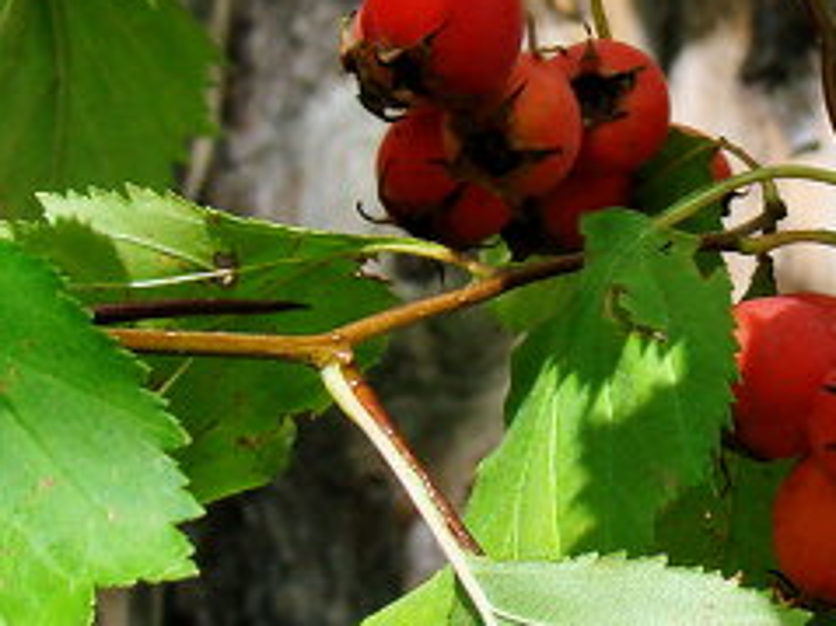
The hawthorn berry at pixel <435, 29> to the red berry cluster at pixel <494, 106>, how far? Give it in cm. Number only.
0.9
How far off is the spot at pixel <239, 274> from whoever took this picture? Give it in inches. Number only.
14.4
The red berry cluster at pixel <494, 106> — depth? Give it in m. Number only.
0.345
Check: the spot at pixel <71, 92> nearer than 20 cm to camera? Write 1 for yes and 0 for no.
0
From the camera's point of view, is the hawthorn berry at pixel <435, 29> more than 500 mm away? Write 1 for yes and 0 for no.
0
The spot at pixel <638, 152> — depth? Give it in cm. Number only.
36.1
